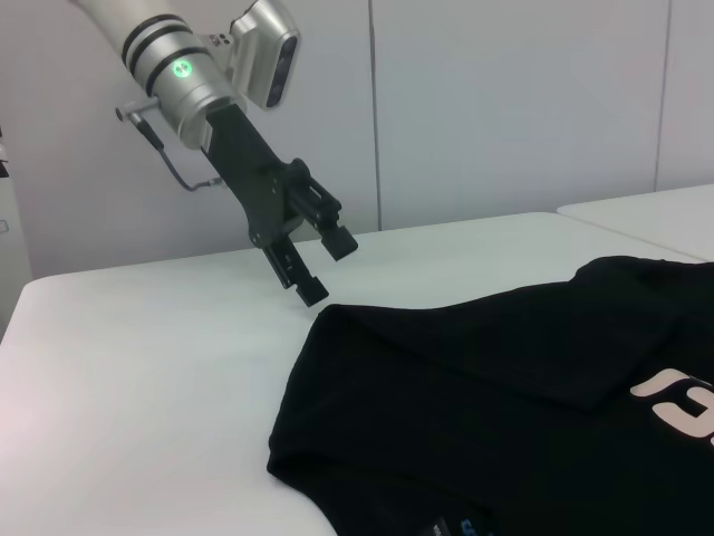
**Nearer to camera: pixel [54, 507], or pixel [426, 296]?**
pixel [54, 507]

**closer one? pixel [271, 355] / pixel [111, 286]**
pixel [271, 355]

**the depth at pixel [602, 332]?**
around 453 mm

